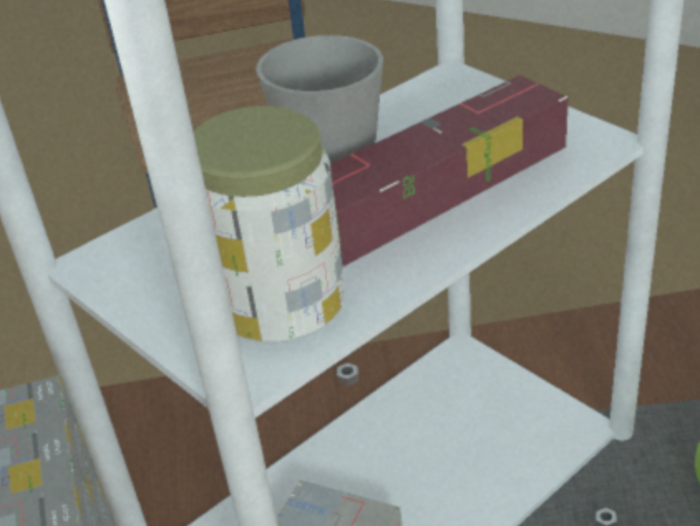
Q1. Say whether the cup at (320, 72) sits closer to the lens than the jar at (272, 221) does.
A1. No.

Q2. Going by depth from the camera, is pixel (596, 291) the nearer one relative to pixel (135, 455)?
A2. No.

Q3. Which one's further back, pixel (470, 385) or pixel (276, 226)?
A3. My answer is pixel (470, 385).

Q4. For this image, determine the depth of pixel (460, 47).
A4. I'd say 851 millimeters.

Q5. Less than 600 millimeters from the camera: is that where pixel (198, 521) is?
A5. No.

